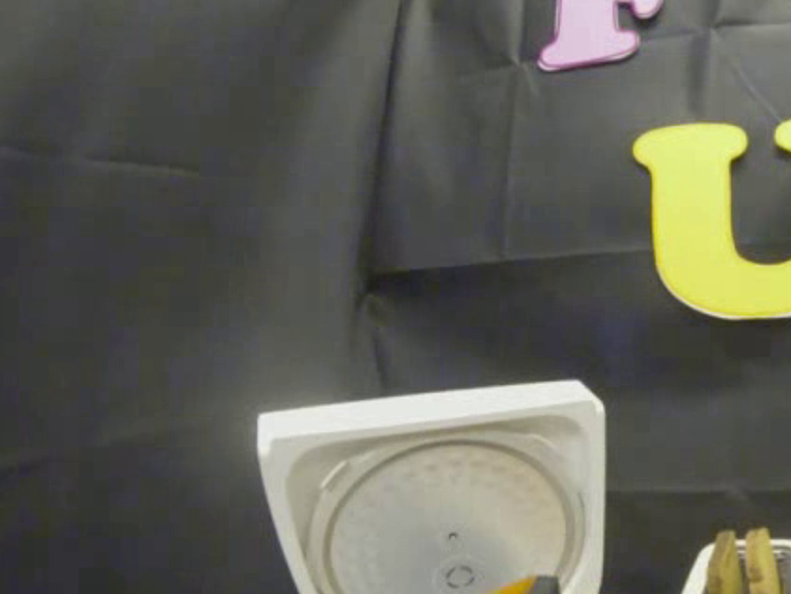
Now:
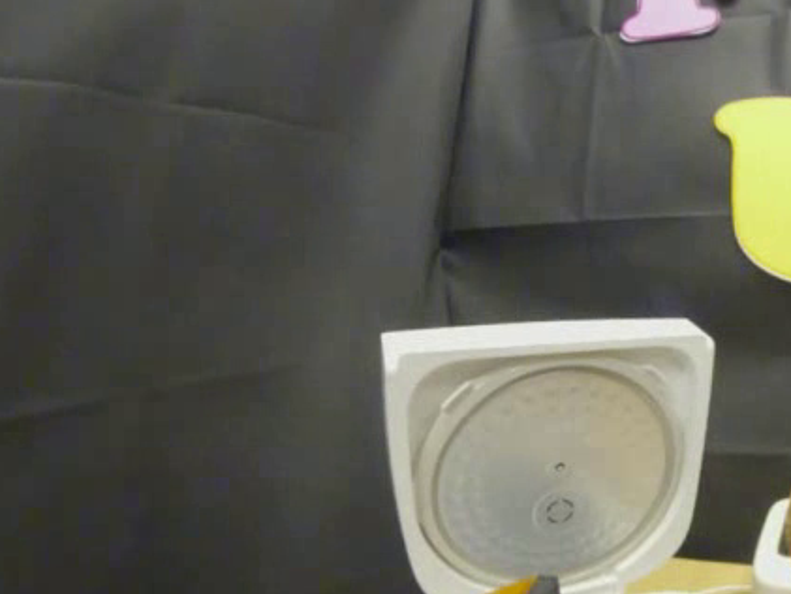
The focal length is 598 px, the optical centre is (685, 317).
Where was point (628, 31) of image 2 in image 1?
[546, 58]
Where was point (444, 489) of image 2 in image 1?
[337, 562]
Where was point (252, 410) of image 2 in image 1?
[186, 464]
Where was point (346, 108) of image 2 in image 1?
[263, 152]
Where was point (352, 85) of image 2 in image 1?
[269, 128]
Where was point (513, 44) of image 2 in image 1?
[433, 76]
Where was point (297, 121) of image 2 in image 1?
[214, 169]
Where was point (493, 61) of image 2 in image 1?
[413, 95]
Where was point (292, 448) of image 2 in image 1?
[228, 500]
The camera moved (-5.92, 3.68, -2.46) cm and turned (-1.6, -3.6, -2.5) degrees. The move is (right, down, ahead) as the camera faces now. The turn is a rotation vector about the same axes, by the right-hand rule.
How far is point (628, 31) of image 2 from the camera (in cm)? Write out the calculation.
Same point in image 1: (546, 58)
Lens distortion: too large to triangulate
Depth by eye ≈ 98.6 cm
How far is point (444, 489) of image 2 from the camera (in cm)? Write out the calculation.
Same point in image 1: (337, 562)
Lens distortion: too large to triangulate
Depth by eye ≈ 37.0 cm
